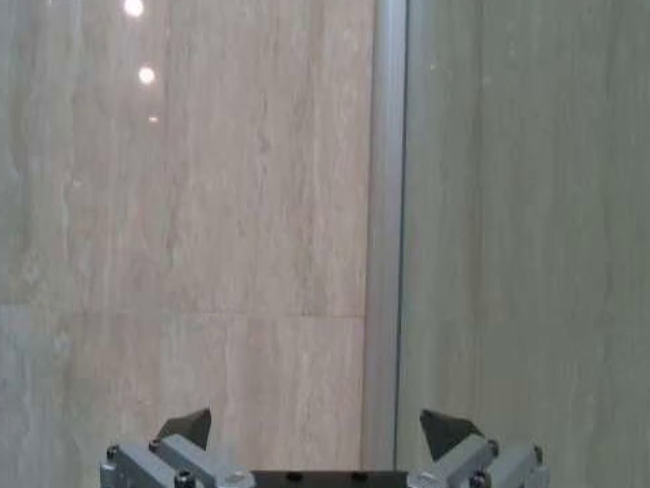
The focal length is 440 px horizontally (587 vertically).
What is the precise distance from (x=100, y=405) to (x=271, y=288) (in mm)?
223

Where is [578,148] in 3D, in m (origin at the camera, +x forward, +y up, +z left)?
(0.368, 0.057, -0.204)

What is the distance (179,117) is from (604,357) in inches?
17.95

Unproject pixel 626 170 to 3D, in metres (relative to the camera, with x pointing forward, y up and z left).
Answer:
(0.331, 0.039, -0.217)

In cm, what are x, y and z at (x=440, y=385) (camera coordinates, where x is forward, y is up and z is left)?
(52.1, -12.6, -13.7)

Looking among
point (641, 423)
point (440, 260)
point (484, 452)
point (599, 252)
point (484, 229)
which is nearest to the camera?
point (484, 452)

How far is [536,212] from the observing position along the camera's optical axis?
1.328 ft

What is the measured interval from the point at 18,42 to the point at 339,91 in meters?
0.372

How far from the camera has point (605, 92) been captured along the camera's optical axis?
35.0cm

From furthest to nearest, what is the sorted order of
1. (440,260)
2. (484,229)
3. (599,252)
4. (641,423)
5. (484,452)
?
(440,260) > (484,229) > (599,252) > (641,423) > (484,452)

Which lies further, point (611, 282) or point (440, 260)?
point (440, 260)

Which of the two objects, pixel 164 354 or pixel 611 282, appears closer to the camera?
pixel 611 282

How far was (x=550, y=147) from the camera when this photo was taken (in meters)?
0.395

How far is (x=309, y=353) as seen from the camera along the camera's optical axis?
55.5cm

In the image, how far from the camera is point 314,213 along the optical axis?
56.3 centimetres

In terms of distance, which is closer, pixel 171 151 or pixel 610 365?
pixel 610 365

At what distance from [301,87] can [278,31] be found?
5.8 cm

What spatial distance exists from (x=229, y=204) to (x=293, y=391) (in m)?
0.193

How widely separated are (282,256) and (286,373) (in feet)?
0.362

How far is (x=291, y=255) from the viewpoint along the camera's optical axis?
0.552 m

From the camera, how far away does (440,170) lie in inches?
21.31

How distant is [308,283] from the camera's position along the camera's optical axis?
55.7cm

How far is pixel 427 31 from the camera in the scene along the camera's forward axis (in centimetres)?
56.2
